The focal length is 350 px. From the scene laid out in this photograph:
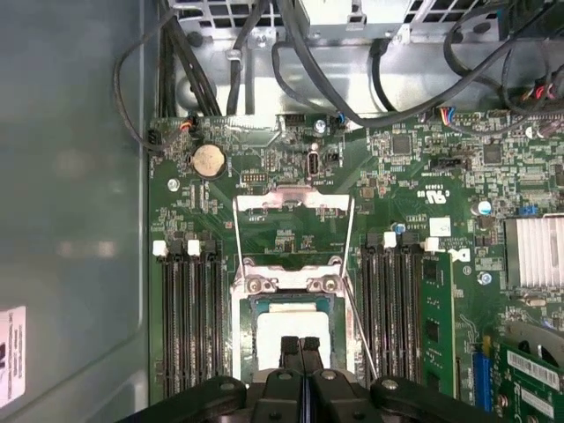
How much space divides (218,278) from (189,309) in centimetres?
2.7

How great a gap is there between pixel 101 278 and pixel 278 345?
0.10 meters

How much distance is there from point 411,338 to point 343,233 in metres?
0.08

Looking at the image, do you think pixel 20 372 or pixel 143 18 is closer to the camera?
pixel 20 372

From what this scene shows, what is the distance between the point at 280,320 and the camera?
0.21 meters

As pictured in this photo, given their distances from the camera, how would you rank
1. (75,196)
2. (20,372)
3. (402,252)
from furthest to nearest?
1. (402,252)
2. (75,196)
3. (20,372)

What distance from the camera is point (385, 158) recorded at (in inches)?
8.77

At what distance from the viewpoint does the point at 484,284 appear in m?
0.21

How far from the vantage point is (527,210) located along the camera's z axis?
212 mm

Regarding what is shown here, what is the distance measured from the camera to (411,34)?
0.792 ft

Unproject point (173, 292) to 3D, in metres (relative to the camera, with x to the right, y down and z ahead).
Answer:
(-0.066, 0.048, 0.217)

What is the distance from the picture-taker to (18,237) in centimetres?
11.0

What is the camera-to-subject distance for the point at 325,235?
220 mm

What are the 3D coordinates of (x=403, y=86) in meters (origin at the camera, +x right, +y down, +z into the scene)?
(0.084, -0.088, 0.238)

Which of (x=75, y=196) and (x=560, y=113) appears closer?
(x=75, y=196)

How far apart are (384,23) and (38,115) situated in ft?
0.45

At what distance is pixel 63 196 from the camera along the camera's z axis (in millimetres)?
136
